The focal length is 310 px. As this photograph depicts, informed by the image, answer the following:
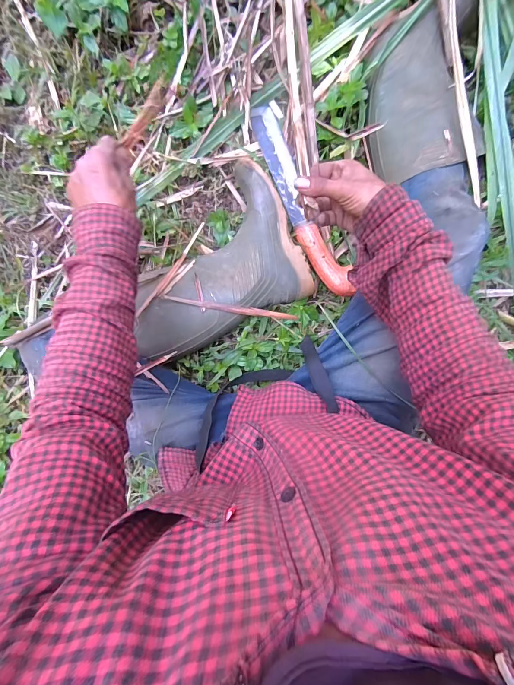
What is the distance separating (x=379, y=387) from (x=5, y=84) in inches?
37.13

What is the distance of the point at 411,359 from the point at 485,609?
245 millimetres

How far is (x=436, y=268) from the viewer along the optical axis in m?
0.324

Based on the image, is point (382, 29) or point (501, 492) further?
point (382, 29)

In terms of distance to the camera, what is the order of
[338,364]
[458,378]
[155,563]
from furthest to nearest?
[338,364] → [458,378] → [155,563]

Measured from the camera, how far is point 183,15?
54.4 cm

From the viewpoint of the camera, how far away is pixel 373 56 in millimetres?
524

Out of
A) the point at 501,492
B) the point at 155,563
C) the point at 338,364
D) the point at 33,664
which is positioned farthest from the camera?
the point at 338,364

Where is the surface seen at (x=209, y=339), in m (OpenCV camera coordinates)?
(-0.082, -0.006, 0.540)

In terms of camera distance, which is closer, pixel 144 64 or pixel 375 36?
pixel 375 36

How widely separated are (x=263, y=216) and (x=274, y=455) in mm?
391

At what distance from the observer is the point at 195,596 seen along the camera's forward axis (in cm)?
15.2

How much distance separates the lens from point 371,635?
12.2 centimetres

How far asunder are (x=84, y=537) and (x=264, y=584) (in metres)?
0.123

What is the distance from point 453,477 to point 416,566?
9.3cm

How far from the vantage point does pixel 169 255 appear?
56.8 cm

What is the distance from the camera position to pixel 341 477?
0.770 ft

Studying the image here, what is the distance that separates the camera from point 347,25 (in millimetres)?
514

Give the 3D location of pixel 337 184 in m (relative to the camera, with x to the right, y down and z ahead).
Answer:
(0.088, -0.174, 0.345)

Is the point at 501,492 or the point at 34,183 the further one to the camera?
the point at 34,183

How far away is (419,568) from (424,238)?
0.291 metres

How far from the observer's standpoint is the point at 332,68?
0.537m

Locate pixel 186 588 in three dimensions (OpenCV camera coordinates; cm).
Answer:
(-3.6, 12.6, 16.0)
